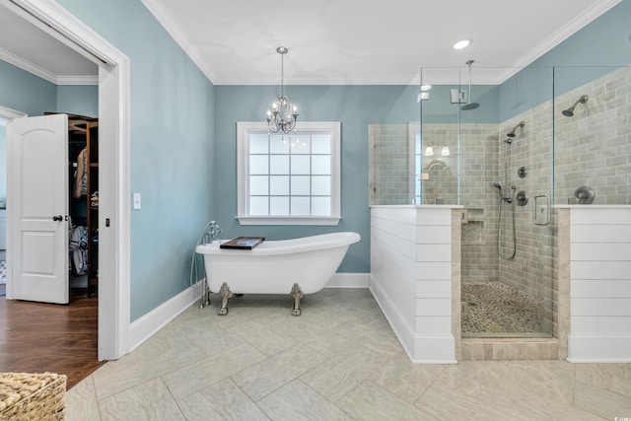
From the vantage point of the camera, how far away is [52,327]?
6.97ft

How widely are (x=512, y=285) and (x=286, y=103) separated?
273cm

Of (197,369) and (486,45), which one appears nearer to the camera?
(197,369)

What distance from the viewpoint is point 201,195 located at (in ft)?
9.55

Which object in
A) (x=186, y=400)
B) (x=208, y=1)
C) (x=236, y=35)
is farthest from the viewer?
(x=236, y=35)

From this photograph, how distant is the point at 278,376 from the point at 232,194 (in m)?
2.28

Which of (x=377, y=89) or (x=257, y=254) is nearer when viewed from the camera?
(x=257, y=254)

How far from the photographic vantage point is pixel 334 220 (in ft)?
10.5

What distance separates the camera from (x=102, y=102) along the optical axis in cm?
168

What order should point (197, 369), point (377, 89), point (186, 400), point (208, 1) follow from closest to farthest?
point (186, 400) → point (197, 369) → point (208, 1) → point (377, 89)

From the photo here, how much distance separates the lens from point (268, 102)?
3189 millimetres

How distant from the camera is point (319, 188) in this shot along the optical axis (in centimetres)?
334

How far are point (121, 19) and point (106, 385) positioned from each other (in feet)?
7.51

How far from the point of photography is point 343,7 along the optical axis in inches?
80.7

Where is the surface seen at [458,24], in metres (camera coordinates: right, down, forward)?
(1.27, -1.65, 2.24)

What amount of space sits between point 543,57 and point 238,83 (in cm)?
336

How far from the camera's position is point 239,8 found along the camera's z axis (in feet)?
6.77

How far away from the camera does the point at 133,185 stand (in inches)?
71.9

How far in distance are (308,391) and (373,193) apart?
2267 millimetres

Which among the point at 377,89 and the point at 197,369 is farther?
the point at 377,89

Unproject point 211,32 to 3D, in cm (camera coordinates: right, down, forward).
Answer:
(-96, -165, 234)

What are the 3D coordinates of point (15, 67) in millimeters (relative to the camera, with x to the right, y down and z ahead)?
(-3181, -1515, 2686)

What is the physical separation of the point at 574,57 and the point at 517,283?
6.86 feet
